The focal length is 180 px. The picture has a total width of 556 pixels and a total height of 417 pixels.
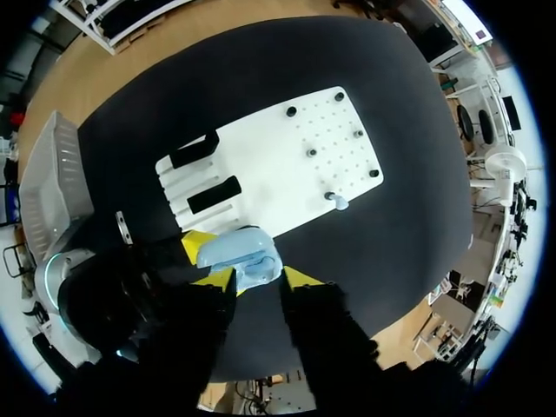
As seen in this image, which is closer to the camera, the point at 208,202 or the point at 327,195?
the point at 208,202

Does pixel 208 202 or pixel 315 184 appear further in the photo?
pixel 315 184

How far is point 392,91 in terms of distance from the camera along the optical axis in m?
0.23

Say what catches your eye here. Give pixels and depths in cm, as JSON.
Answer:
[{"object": "case", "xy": [236, 254], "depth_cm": 10.0}]

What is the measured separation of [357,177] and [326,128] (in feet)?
0.27

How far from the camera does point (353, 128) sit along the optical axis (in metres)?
0.23

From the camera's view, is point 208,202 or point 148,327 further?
point 148,327

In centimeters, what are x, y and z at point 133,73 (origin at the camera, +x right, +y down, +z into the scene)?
(-24.3, -23.8, 20.5)

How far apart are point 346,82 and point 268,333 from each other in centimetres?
43.3

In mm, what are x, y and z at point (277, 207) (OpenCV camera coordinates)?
(14, 5, 234)

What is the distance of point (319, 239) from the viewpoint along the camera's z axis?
0.805 ft

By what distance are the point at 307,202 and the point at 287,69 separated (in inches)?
7.88

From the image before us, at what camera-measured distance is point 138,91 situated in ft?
0.69

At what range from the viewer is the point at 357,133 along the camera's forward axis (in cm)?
22.0

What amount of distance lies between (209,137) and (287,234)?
0.16 meters

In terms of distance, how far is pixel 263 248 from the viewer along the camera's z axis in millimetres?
105

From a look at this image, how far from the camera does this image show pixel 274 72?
0.22 m

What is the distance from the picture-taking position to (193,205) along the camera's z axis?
8.04 inches
